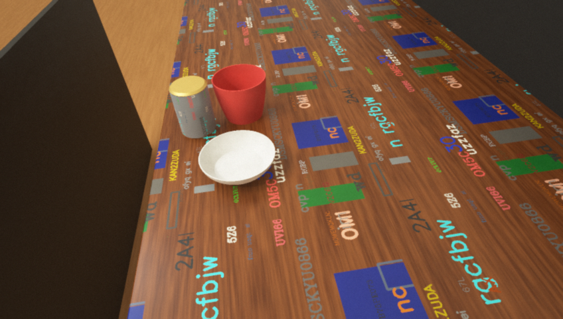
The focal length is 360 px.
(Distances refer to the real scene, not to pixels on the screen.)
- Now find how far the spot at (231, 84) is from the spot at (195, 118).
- 14.1 cm.
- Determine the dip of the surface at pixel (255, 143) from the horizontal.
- 47 deg.
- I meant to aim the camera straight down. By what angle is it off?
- 48 deg.
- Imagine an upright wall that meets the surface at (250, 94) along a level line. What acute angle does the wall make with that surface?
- 4 deg.
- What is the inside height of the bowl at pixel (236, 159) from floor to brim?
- 2.9 cm.
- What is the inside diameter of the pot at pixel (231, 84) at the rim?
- 10.8 cm.
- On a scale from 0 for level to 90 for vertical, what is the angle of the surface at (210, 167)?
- 42 deg.
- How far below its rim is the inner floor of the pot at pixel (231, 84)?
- 8.8 cm.
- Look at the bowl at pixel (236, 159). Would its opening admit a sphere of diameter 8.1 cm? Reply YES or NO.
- YES.
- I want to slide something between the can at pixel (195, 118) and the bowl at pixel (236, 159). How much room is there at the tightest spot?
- 5.6 cm.
